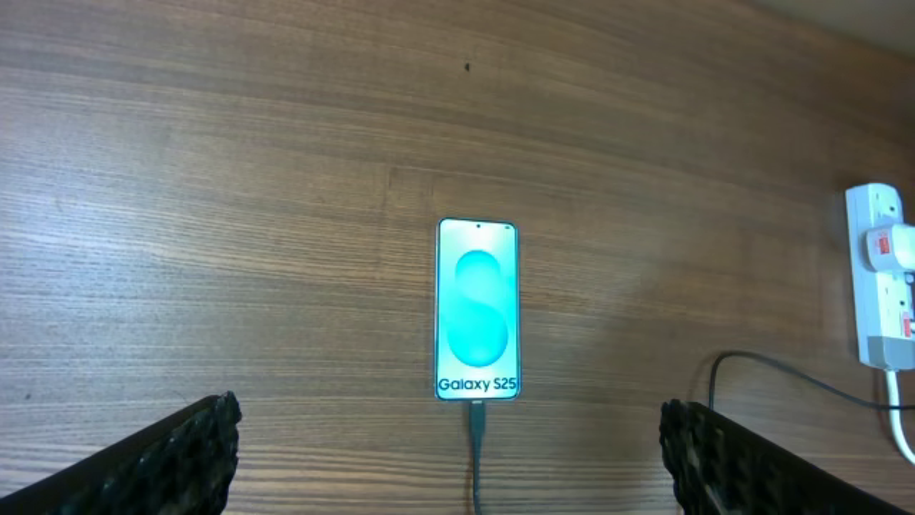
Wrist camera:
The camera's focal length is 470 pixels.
1. the phone at pixel x=478, y=302 how wide
Answer in a sentence.
The real width of the phone at pixel x=478, y=302 is roughly 0.070 m.
2. What's the z-distance of the phone at pixel x=478, y=302 from the camera? Answer in a sentence.
The distance between the lens and the phone at pixel x=478, y=302 is 0.380 m.
3. How long is the phone at pixel x=478, y=302 physically? Answer in a sentence.
The longest visible dimension of the phone at pixel x=478, y=302 is 0.144 m.
